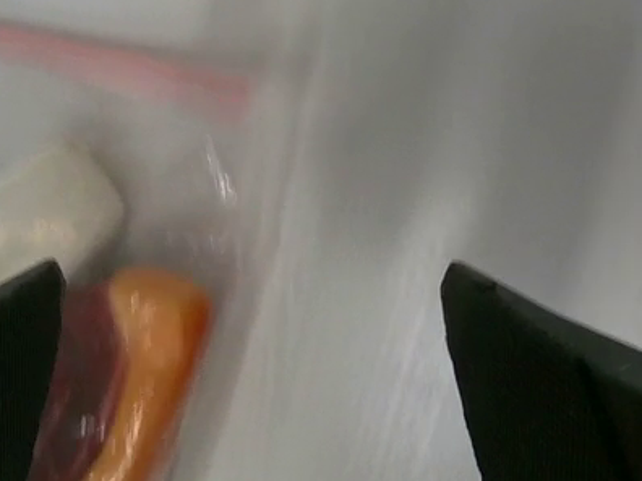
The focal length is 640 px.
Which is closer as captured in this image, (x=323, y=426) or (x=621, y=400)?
(x=621, y=400)

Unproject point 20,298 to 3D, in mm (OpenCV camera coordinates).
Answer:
(-64, 12, 128)

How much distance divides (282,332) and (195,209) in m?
0.063

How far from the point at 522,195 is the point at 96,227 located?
0.569 feet

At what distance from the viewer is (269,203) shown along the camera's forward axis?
250mm

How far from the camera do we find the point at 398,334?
239 millimetres

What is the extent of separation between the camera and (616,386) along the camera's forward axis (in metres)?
0.089

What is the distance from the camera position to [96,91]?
273 millimetres

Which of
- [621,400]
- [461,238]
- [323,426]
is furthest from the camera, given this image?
[323,426]

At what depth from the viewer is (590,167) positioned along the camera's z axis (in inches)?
8.15

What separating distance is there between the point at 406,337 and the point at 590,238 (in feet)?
0.232

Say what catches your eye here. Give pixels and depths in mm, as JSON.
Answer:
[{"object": "zipper", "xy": [51, 59], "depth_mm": 281}, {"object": "orange slice", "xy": [122, 428], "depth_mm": 226}]

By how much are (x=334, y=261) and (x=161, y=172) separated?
8.6 centimetres

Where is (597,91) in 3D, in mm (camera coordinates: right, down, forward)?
(84, -46, 203)

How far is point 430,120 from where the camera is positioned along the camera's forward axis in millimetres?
223

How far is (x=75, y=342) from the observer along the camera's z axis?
235 mm

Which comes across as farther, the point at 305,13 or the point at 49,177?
the point at 49,177

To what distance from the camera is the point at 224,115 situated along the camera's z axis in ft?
0.826
